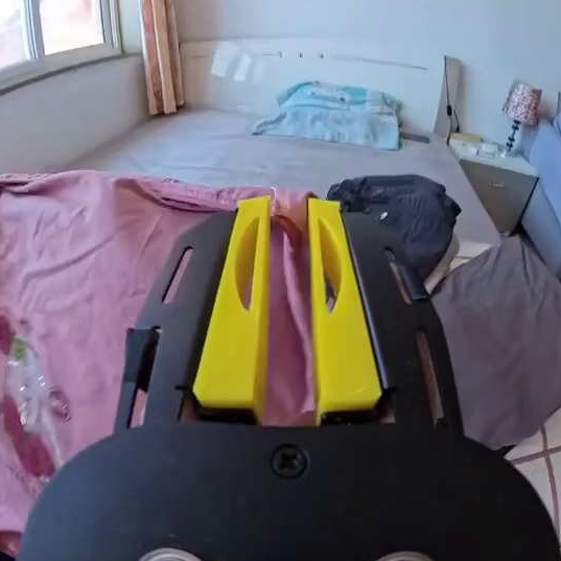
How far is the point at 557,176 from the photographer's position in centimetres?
115.8

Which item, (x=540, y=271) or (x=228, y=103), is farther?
(x=228, y=103)

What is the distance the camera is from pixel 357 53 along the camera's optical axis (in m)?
1.486

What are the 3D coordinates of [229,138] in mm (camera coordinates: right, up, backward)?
(-283, 751, -1439)

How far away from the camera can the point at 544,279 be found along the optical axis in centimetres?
38.9

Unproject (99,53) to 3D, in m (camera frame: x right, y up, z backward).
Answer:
(-1.204, 1.402, -1.319)

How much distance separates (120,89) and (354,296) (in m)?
2.121

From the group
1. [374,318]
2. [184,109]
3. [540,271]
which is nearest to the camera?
[374,318]

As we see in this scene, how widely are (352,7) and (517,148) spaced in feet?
4.916

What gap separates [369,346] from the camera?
0.072 metres

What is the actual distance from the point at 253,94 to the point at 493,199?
1816 mm

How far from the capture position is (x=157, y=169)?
1.161 metres

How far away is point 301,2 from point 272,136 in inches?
40.50

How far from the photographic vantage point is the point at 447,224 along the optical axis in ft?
1.626

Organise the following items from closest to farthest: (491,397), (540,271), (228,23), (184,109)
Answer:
(491,397) → (540,271) → (228,23) → (184,109)

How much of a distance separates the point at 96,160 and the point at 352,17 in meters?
1.767

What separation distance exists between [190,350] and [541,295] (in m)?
0.551

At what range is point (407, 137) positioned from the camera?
150.9 cm

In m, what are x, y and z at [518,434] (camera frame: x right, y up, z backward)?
(0.299, -0.210, -0.276)

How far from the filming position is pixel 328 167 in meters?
1.182

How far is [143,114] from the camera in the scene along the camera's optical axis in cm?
172.9

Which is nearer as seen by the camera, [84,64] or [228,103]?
[84,64]

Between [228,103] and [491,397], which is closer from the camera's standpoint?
[491,397]
